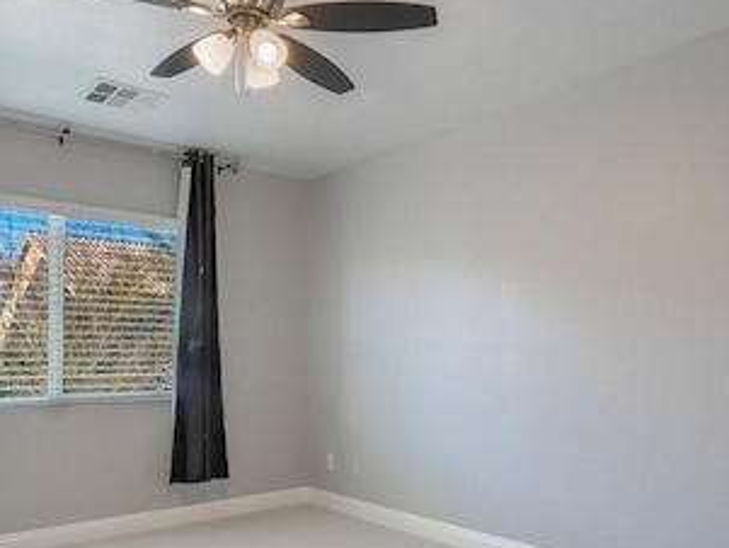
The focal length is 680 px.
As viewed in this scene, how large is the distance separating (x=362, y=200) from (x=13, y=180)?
2113 mm

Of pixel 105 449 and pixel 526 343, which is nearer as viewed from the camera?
pixel 526 343

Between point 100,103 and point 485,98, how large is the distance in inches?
82.3

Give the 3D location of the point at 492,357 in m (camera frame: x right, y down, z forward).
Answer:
(0.74, 0.48, 3.79)

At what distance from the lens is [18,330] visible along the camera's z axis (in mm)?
4155

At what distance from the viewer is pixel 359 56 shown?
325 cm

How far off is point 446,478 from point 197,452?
1672 millimetres

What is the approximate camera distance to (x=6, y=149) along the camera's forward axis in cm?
424

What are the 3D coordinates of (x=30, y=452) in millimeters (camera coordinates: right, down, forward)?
(-1933, 1061, 4081)

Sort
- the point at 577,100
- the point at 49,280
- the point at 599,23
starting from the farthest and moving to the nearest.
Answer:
the point at 49,280
the point at 577,100
the point at 599,23

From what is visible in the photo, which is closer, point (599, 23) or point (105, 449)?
point (599, 23)

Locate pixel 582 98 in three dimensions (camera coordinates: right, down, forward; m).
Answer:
(1.11, -0.87, 3.46)

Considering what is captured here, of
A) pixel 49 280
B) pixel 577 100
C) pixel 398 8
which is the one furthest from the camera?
pixel 49 280

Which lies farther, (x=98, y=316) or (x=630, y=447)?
(x=98, y=316)

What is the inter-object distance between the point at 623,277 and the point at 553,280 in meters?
0.41

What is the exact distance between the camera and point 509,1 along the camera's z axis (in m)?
2.75

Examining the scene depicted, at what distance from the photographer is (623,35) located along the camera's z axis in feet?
9.79

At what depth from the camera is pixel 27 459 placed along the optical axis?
4069 millimetres

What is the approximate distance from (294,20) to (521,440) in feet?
7.76

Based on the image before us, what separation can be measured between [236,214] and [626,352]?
3.00 m

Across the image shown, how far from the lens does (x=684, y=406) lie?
9.38 ft

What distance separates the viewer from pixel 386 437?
14.7 feet

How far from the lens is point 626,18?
112 inches
